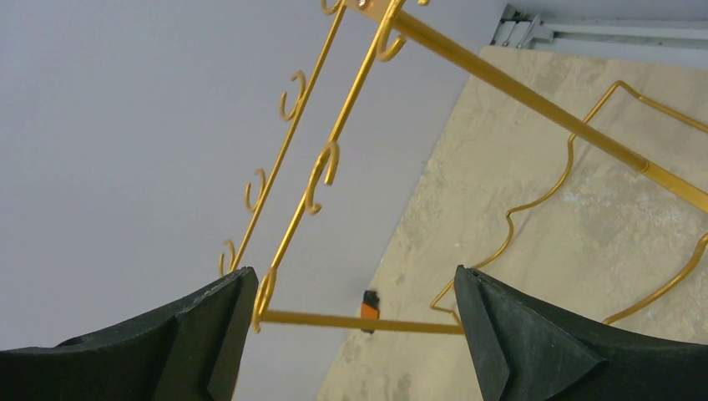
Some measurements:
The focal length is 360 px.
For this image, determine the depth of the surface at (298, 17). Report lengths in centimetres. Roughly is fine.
approx. 45 centimetres
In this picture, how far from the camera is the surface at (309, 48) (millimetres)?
approx. 474 millimetres
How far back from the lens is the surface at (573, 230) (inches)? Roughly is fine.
approx. 16 inches
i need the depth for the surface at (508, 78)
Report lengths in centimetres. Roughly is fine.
approx. 22 centimetres
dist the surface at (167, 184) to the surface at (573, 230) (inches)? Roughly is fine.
approx. 20 inches
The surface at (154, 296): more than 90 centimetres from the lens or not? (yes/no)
no
